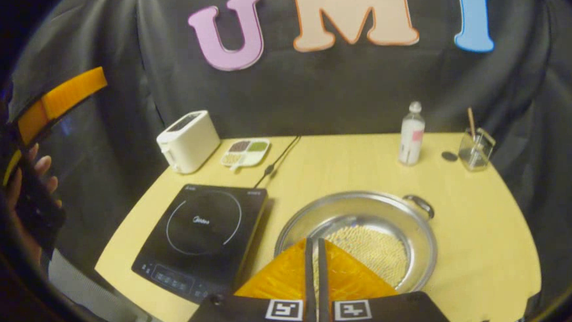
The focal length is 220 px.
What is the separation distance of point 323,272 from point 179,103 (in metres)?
0.922

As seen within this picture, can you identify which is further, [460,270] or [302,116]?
[302,116]

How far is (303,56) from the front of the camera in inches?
22.34

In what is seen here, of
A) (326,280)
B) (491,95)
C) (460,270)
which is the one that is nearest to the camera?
(326,280)

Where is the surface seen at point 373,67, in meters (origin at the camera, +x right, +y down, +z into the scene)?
(0.256, -0.321, 0.538)

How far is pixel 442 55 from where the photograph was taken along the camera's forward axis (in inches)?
17.09

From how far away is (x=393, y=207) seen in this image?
0.367 meters

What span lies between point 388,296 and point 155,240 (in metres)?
0.505

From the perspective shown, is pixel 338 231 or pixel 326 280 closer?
pixel 326 280

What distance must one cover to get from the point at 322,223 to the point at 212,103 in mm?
640

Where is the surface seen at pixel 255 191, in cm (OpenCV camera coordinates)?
(-7.4, 8.2, 50.0)

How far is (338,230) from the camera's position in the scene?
0.412 m

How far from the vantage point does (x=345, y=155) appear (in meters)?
0.645

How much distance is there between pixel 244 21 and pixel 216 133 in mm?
492

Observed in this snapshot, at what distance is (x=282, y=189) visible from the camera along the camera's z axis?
1.882 ft

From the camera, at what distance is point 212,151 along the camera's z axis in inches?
31.27

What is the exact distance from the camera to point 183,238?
40.0 cm
